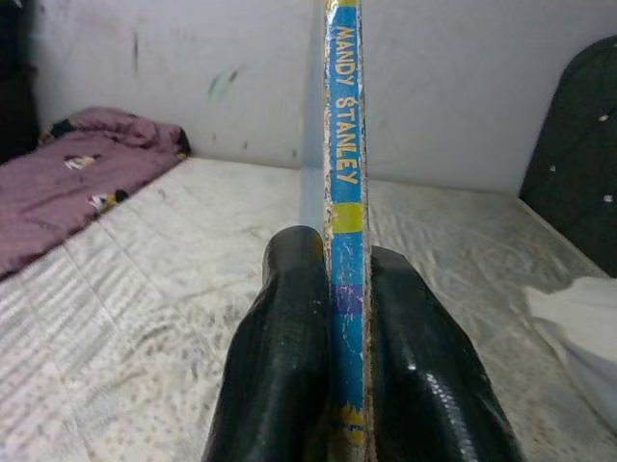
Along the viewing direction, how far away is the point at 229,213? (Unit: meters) 1.090m.
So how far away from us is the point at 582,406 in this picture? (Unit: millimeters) 616mm.
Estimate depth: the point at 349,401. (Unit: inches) 2.5in.
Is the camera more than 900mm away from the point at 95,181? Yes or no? Yes.
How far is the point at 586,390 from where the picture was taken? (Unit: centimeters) 61.1cm.
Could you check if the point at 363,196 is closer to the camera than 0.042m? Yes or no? No.
